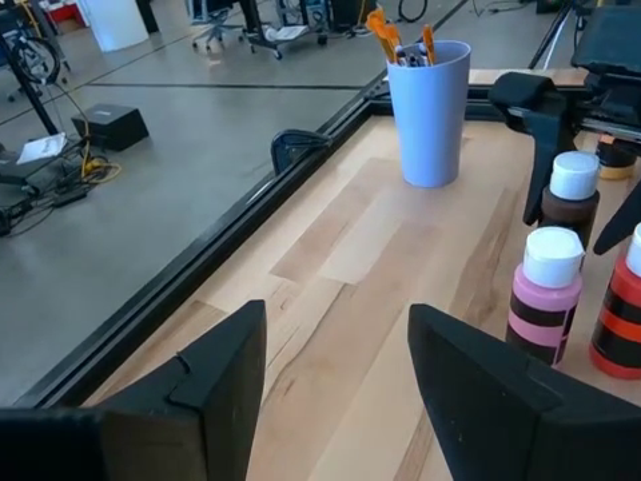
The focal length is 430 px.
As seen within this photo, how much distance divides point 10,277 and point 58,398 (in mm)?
2111

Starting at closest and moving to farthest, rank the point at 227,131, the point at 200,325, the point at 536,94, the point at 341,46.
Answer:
the point at 536,94 < the point at 200,325 < the point at 227,131 < the point at 341,46

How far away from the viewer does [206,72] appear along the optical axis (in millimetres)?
4000

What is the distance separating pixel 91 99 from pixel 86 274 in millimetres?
2723

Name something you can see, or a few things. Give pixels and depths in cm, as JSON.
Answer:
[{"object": "pink bottle", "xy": [548, 297], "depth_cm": 23.4}, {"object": "brown bottle", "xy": [569, 198], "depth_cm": 28.8}]

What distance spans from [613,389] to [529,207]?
0.129 m

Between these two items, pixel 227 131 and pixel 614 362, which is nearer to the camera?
pixel 614 362

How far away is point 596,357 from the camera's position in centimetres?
27.4

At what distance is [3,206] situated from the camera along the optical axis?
8.282 ft

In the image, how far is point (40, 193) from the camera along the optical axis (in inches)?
102.98

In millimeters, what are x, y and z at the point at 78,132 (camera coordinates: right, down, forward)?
(-1780, -789, 3075)

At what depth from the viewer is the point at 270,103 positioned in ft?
10.219

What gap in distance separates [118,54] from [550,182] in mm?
5850

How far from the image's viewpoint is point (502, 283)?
0.344 m

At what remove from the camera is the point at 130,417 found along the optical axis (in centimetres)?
4.0

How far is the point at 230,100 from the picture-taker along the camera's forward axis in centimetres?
331.6

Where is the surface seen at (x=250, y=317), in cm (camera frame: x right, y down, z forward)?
(-1.6, 1.7, 9.5)

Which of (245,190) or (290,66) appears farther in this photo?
(290,66)
